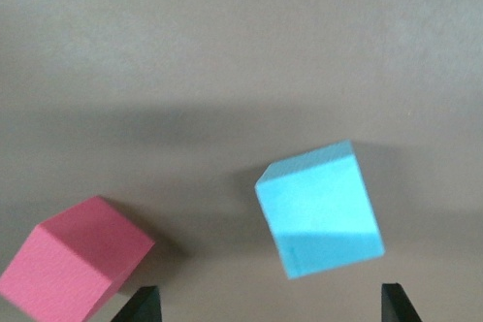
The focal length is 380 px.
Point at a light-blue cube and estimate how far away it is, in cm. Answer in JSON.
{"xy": [312, 195], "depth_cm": 20.9}
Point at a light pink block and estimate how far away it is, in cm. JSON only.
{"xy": [78, 257], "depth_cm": 23.6}
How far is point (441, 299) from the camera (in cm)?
27.7
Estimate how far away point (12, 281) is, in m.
0.245
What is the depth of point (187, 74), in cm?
26.1
